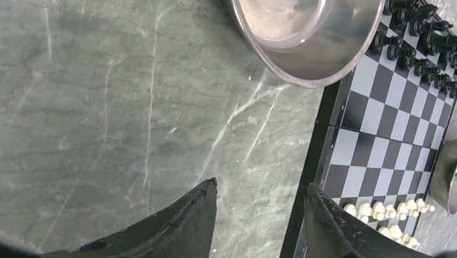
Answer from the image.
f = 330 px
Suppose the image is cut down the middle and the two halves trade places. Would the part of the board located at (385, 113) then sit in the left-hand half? Yes.
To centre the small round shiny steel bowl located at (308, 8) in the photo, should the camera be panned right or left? Right.
